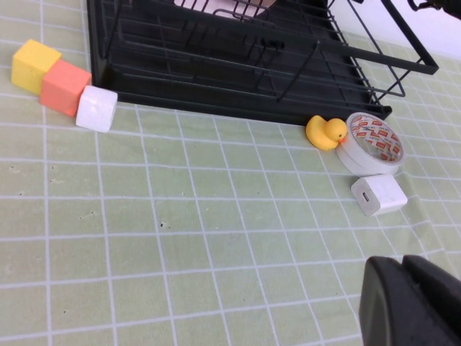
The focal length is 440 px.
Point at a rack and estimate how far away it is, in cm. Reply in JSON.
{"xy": [279, 63], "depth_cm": 63.8}
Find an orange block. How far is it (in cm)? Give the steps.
Location: (65, 82)
Opposite edges: (53, 109), (73, 65)
Apparent size = √((73 - 53)² + (109 - 65)²) = 48 px
True size ≈ 4.7 cm
Depth = focal length × true size / apparent size = 440 × 4.7 / 48 = 43.1 cm
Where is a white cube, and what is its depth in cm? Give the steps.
Location: (98, 102)
Opposite edges: (91, 129), (101, 89)
Apparent size = √((101 - 91)² + (129 - 89)²) = 41 px
True size ≈ 4.1 cm
Depth = focal length × true size / apparent size = 440 × 4.1 / 41 = 44.0 cm
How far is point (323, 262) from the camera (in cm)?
47.3
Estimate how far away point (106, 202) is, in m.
0.41
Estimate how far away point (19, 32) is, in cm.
48.4
